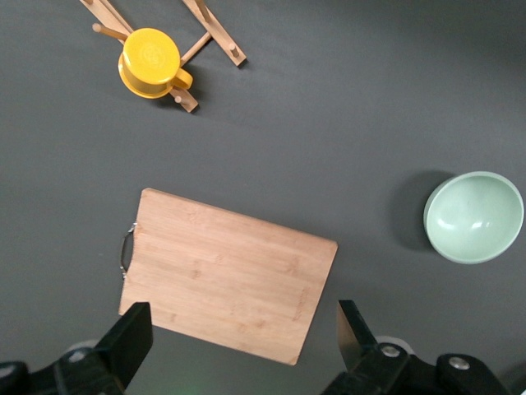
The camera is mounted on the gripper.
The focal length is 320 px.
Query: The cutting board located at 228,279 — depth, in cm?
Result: 54.8 cm
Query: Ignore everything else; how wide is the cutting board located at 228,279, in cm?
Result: 32.8 cm
